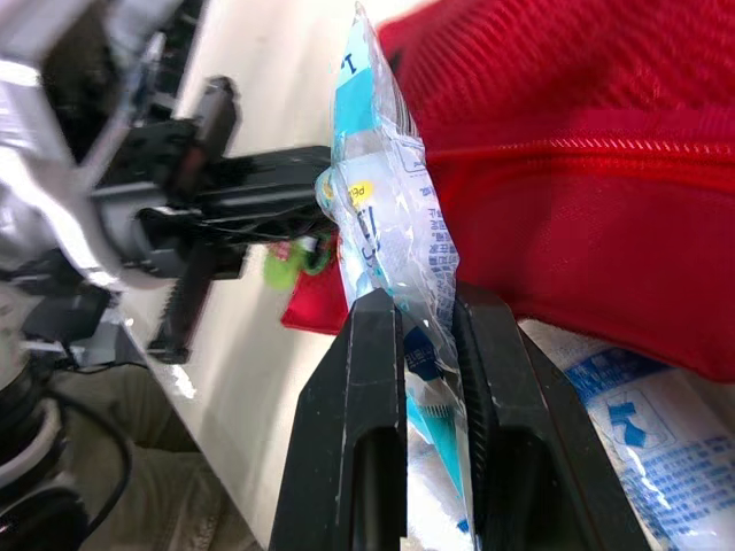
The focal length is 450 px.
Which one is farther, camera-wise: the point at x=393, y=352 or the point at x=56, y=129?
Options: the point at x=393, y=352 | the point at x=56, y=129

the point at x=56, y=129

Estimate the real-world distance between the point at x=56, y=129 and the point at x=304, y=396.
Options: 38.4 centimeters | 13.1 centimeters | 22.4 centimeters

13.1 centimeters

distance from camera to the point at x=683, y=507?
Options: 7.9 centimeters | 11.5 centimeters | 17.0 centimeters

11.5 centimeters

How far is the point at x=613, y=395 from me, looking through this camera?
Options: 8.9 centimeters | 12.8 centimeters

12.8 centimeters

